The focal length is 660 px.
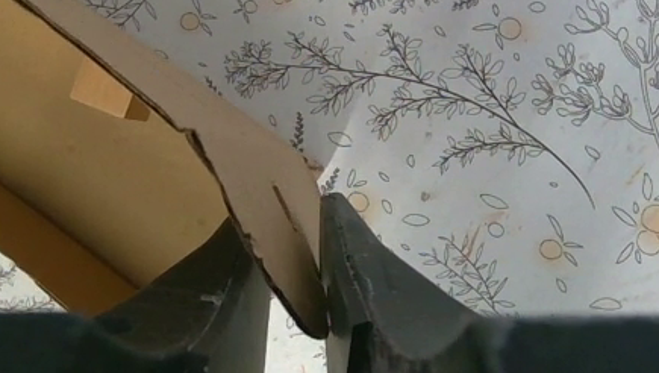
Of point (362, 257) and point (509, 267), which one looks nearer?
point (362, 257)

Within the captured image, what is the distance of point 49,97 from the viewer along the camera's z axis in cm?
28.2

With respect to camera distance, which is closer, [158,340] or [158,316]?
[158,340]

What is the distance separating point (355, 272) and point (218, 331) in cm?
2.8

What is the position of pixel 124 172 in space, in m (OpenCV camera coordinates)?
(-0.088, -0.006, 0.279)

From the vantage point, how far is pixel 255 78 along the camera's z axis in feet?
0.91

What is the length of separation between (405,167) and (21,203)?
16.8 centimetres

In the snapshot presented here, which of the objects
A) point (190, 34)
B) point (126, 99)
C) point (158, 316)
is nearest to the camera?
point (158, 316)

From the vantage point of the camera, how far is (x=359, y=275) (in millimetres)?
96

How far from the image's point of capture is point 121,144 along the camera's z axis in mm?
278

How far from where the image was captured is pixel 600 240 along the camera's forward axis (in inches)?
10.45

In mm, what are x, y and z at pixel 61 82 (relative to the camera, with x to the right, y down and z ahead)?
(-118, -46, 281)

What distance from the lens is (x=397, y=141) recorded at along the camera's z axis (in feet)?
0.89

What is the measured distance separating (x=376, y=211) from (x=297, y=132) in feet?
0.15

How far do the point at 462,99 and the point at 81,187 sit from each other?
167mm

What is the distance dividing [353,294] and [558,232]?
0.649 ft

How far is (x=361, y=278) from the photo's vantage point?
0.309 ft

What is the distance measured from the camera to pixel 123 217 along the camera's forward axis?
281 mm

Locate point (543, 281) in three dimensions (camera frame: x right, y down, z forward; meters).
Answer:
(0.084, 0.037, 0.268)

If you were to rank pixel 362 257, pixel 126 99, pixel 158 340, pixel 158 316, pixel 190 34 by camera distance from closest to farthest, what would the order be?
pixel 158 340 → pixel 158 316 → pixel 362 257 → pixel 126 99 → pixel 190 34

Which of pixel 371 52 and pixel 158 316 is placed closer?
pixel 158 316

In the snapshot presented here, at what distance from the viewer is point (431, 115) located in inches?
10.63

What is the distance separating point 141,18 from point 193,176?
7.5 centimetres
